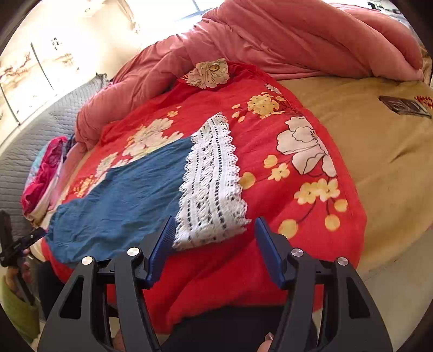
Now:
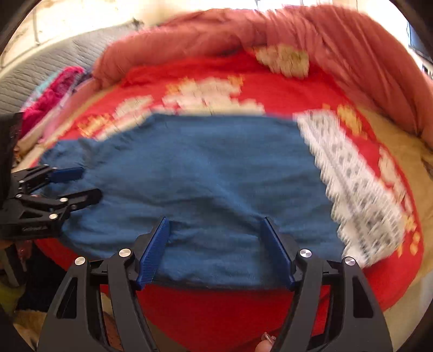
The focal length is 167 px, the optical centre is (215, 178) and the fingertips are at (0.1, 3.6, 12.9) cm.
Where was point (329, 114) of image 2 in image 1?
[221, 113]
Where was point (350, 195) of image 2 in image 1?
[195, 186]
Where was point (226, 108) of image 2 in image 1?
[157, 146]
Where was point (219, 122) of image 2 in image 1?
[145, 160]
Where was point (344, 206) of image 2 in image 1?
[187, 197]
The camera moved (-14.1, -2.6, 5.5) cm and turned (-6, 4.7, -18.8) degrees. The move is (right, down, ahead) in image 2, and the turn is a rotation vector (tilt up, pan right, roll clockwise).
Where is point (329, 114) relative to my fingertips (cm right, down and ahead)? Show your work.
Same point in image 1: (221, 113)
Lens distortion: too large to triangulate
Depth by eye ≈ 19.4 cm
Right of the camera ≈ 17.3 cm
Down from the camera ≈ -9.6 cm
From the fingertips = (right, down, depth) - fingertips = (17.3, -9.6, 19.4) - (0.1, 3.6, 12.9) = (17.2, -13.2, 6.5) cm
Would closing now pinch that exact spot? no
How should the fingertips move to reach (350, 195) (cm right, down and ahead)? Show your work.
Same point in image 1: (195, 186)
Lens distortion: too large to triangulate
Depth by eye ≈ 11.4 cm
Right of the camera ≈ 12.3 cm
Down from the camera ≈ 1.5 cm
From the fingertips = (right, down, depth) - fingertips = (12.3, 1.5, 11.4) - (0.1, 3.6, 12.9) = (12.2, -2.1, -1.5) cm
Would closing now pinch that exact spot? no
